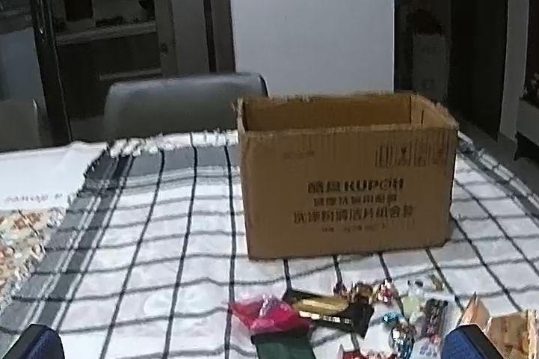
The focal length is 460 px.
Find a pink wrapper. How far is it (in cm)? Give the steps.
Location: (265, 314)
Opposite edges: (234, 317), (299, 312)
Apparent size = sqrt((299 - 234)**2 + (317 - 312)**2) = 65 px
Real size ~ 5.6 cm
Distance from the camera = focal length * real size / apparent size = 460 * 5.6 / 65 = 39.6 cm
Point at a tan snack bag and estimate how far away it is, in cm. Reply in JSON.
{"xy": [512, 338], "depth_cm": 33.0}
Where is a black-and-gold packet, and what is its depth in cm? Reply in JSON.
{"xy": [333, 310], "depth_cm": 41.5}
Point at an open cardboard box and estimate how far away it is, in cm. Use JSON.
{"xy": [347, 179], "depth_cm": 46.6}
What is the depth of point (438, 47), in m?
3.42
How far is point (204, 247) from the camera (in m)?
0.55
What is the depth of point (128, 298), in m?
0.47
